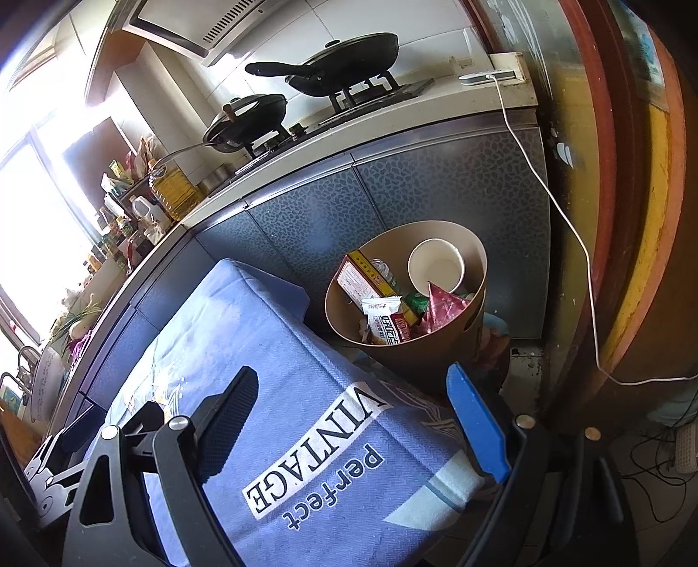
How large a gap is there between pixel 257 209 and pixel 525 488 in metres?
0.772

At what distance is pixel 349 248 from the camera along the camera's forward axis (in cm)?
68.7

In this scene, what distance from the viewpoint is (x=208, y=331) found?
1.201 ft

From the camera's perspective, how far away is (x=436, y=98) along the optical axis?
1.040ft

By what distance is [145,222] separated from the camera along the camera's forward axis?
0.952m

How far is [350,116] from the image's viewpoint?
471mm

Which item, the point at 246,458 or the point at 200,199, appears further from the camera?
the point at 200,199

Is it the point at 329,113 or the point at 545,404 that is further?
the point at 329,113

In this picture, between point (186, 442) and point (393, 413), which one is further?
point (393, 413)

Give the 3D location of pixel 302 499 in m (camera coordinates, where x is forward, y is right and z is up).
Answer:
(0.169, -0.039, -0.161)

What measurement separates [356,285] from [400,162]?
274 mm

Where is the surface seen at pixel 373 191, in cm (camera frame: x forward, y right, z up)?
(52.7, 4.4, 22.3)

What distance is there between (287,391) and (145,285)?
0.868m

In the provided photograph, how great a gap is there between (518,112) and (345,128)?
30.3 cm

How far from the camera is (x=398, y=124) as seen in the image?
37.9cm

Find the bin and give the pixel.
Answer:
[410, 305]

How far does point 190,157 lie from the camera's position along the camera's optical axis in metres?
1.060

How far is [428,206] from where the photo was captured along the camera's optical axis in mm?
505
